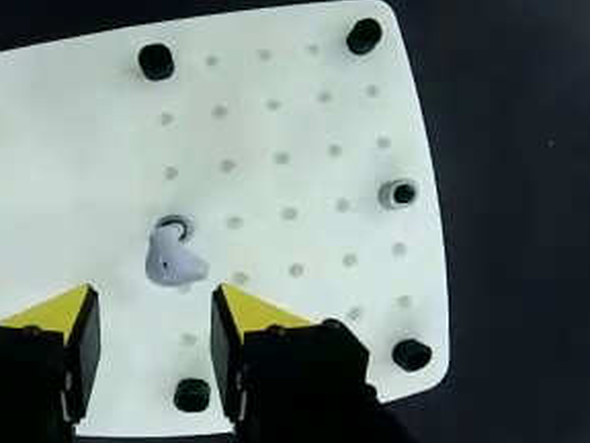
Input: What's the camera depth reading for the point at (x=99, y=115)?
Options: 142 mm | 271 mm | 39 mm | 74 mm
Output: 142 mm
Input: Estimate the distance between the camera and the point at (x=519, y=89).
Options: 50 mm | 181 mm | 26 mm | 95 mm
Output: 181 mm
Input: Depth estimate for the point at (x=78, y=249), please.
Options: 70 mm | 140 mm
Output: 140 mm
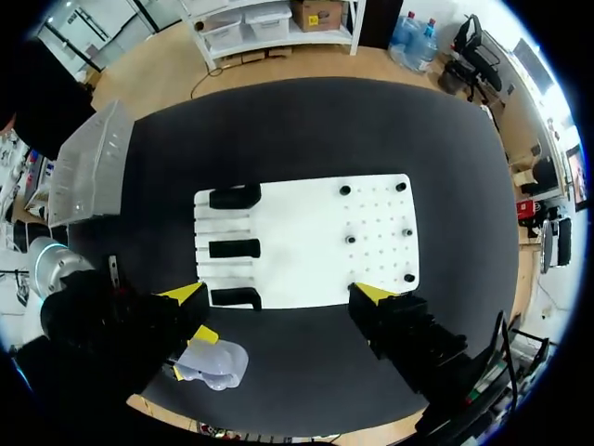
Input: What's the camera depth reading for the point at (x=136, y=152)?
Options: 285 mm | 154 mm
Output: 285 mm
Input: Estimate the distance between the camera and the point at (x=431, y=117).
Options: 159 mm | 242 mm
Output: 242 mm
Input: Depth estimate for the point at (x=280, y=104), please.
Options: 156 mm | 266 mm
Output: 266 mm
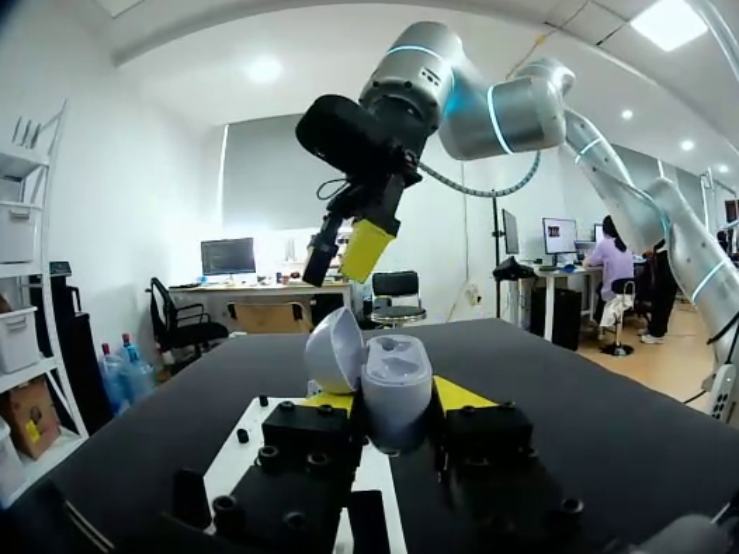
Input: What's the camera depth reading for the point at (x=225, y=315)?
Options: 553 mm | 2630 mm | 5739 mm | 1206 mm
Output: 2630 mm
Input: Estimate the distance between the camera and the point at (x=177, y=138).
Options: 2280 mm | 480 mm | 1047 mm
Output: 2280 mm
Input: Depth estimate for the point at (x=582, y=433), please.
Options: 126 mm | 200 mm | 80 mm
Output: 200 mm
